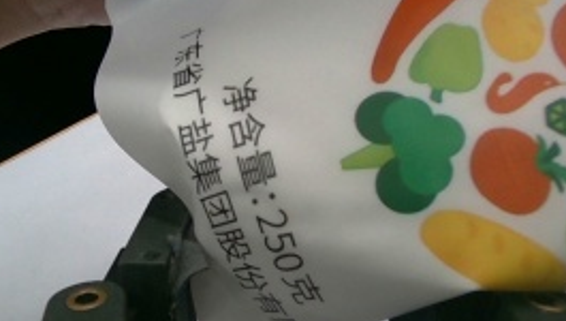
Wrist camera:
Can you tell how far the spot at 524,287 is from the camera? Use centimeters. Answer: Roughly 7.1 centimeters
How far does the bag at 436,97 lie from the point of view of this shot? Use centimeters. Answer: Roughly 6.7 centimeters
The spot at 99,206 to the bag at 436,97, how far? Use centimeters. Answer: Roughly 27.4 centimeters
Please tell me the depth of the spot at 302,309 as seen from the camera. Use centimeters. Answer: Roughly 7.9 centimeters
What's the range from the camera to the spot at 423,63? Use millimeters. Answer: Roughly 67 millimeters
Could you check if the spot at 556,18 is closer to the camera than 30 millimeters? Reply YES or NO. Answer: NO
